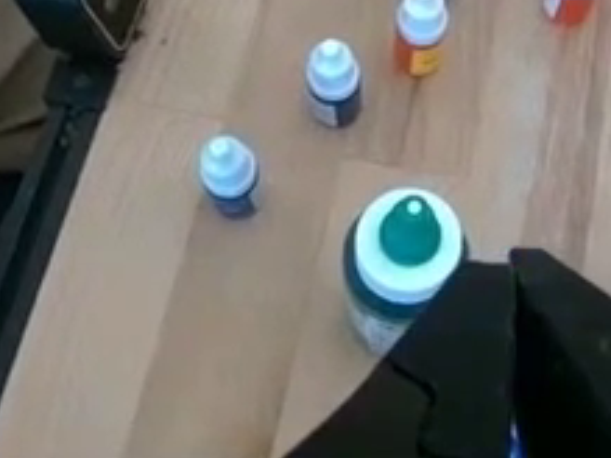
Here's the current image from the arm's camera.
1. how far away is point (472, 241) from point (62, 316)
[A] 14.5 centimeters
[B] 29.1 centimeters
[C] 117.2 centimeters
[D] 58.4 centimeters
A
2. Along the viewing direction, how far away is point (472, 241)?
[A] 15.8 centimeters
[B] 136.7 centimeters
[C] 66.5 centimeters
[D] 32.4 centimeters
D
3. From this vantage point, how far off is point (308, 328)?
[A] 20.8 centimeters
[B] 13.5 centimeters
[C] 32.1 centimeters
C
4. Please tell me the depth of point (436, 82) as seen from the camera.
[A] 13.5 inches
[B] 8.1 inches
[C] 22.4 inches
A
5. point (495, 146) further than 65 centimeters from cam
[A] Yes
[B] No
B
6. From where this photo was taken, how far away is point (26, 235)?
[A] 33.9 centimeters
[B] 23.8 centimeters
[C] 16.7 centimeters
A
